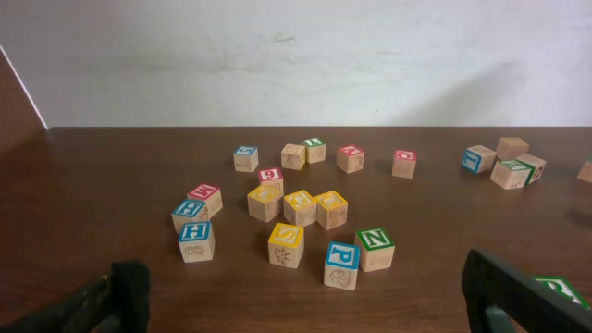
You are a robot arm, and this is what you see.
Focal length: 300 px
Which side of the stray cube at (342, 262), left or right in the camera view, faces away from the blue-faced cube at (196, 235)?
right
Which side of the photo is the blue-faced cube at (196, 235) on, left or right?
left
